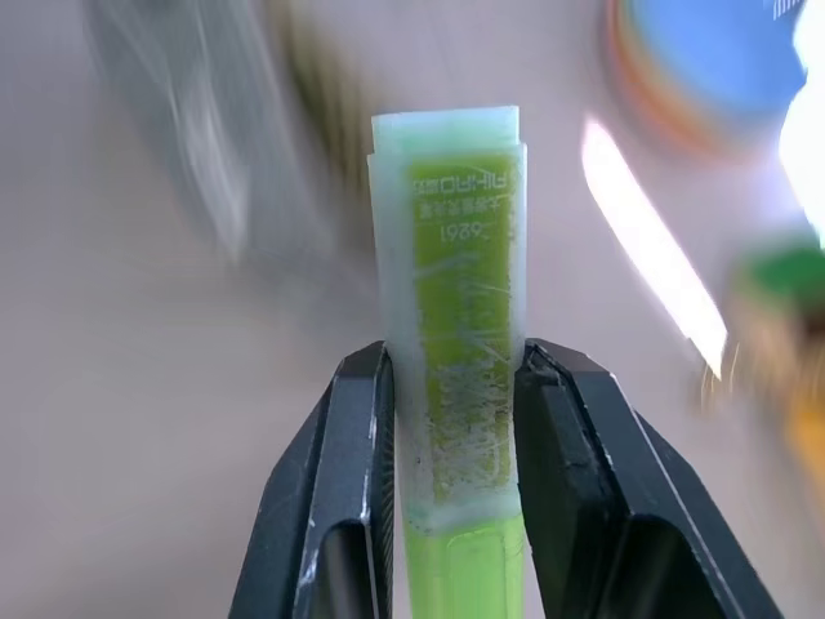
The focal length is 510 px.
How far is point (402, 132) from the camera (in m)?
0.081
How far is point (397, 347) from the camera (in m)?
0.093
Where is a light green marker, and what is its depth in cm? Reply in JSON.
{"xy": [447, 177], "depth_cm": 8.2}
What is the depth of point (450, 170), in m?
0.082
